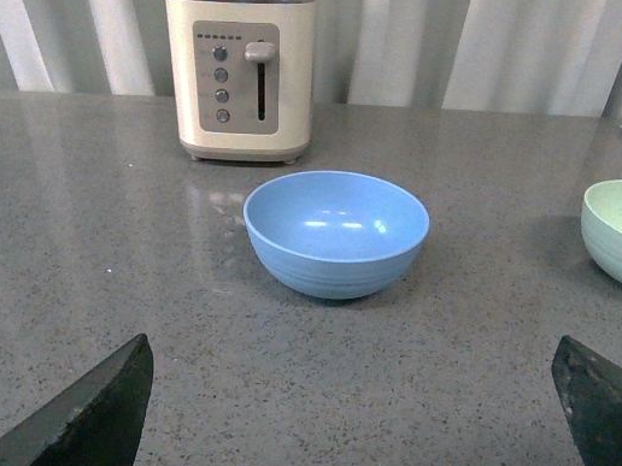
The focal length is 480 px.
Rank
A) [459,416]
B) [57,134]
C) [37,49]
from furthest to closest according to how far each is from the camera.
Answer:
[37,49]
[57,134]
[459,416]

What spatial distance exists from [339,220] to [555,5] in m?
0.551

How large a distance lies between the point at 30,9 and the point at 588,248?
0.790 metres

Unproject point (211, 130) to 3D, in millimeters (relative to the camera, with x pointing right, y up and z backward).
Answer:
(-108, 111, -523)

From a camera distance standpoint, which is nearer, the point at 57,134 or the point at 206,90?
the point at 206,90

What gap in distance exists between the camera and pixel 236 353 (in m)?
0.301

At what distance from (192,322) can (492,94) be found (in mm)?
655

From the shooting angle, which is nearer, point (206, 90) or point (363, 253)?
point (363, 253)

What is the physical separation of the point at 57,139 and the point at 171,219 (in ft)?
0.907

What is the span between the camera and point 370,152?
616 millimetres

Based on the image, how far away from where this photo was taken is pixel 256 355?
30.1 cm

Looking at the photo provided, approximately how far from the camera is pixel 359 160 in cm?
58.8

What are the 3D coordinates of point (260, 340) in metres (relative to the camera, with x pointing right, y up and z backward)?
(-0.033, -0.070, -0.313)

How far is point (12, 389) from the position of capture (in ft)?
0.880

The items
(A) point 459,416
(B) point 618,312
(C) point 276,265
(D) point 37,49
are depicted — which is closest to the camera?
(A) point 459,416

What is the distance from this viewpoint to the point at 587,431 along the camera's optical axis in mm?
88

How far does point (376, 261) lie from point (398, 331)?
2.26 inches

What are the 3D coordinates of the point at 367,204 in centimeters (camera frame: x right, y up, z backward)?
(4.8, 2.5, -41.6)

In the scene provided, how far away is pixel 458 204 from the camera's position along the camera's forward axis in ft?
1.639

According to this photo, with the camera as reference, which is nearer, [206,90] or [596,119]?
[206,90]

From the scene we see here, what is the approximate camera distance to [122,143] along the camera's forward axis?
23.59 inches

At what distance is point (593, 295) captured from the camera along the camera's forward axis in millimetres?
373

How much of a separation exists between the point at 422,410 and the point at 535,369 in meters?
0.086
